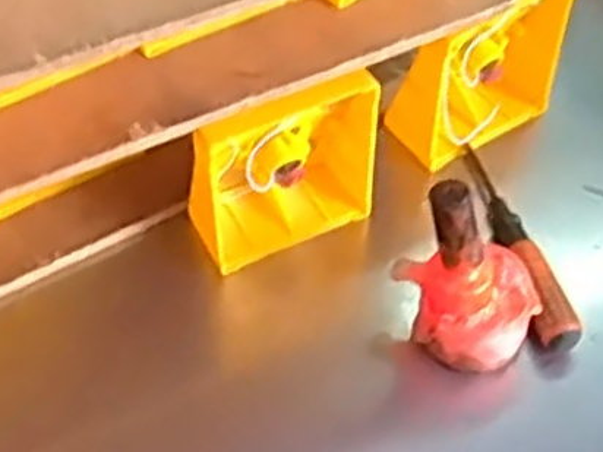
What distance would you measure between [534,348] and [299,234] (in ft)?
0.402

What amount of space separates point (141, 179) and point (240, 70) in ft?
0.336

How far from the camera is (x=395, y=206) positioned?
0.519 meters

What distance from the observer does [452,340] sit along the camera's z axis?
0.409 meters

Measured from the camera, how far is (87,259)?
459mm

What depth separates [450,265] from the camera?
0.395m

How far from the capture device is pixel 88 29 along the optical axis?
10.84 inches

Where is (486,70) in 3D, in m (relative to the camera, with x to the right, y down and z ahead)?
(0.095, -0.080, 0.485)

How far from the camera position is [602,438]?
419 mm

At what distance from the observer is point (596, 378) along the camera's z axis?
429 mm

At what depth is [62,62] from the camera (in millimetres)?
268

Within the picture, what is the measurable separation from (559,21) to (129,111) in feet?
0.766

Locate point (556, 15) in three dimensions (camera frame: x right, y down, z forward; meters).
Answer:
(0.130, -0.108, 0.481)

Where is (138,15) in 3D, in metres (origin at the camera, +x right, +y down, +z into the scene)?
(-0.049, -0.063, 0.279)

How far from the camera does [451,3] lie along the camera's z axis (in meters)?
0.428
